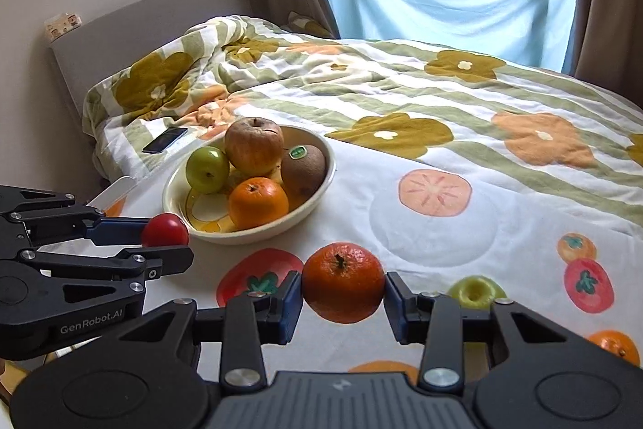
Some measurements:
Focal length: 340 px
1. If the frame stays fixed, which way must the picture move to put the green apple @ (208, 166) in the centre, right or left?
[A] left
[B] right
B
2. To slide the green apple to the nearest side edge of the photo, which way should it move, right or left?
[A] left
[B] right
A
